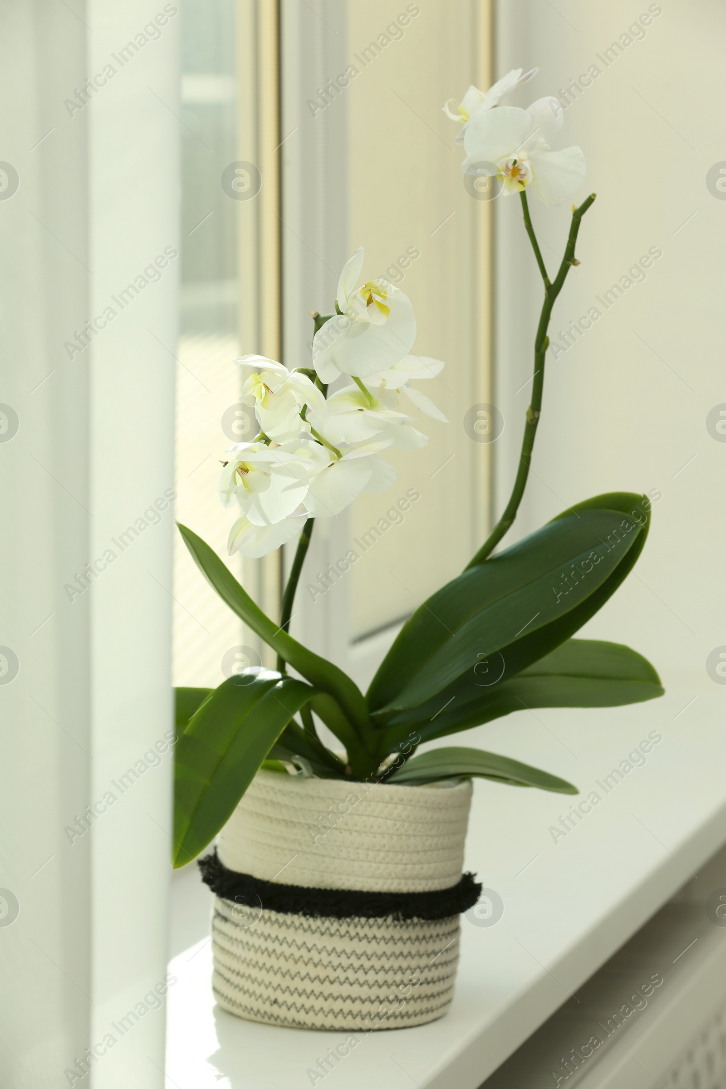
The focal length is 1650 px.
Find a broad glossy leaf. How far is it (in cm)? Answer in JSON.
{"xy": [537, 689], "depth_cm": 97.3}
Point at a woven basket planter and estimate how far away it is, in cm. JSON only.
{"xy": [339, 902], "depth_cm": 92.7}
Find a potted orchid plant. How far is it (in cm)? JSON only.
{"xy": [448, 671], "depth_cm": 93.0}
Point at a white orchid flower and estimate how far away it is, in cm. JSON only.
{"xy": [364, 327], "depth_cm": 85.7}
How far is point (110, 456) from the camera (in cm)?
74.7
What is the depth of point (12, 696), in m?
0.73
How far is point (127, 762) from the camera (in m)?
0.75
